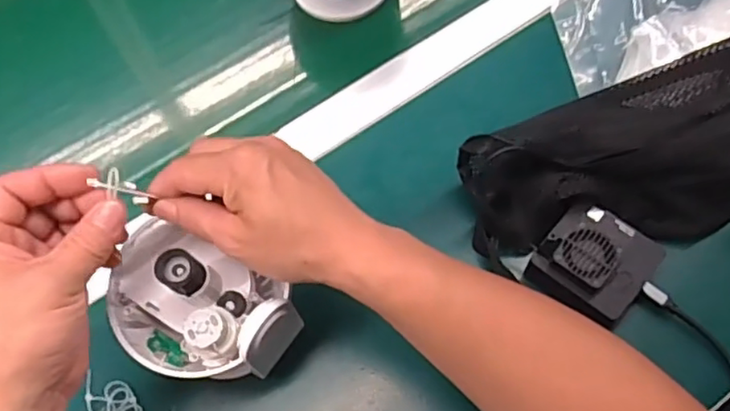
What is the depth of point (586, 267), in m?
0.44
